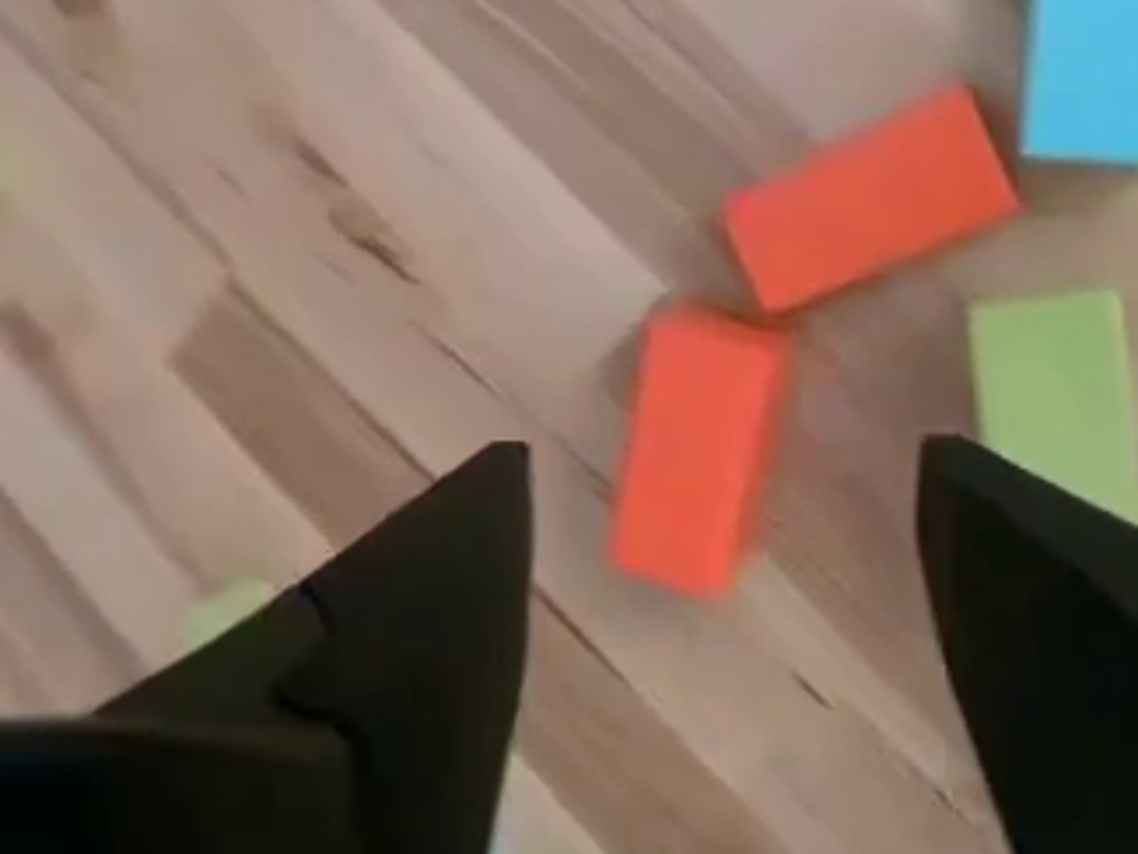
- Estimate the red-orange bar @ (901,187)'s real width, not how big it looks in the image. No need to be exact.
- I'd estimate 3 centimeters.
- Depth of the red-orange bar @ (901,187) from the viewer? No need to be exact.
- About 24 centimeters.
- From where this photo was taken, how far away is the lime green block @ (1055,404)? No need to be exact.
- Maybe 22 centimeters.
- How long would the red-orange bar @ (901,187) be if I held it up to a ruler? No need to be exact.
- 6 centimeters or so.
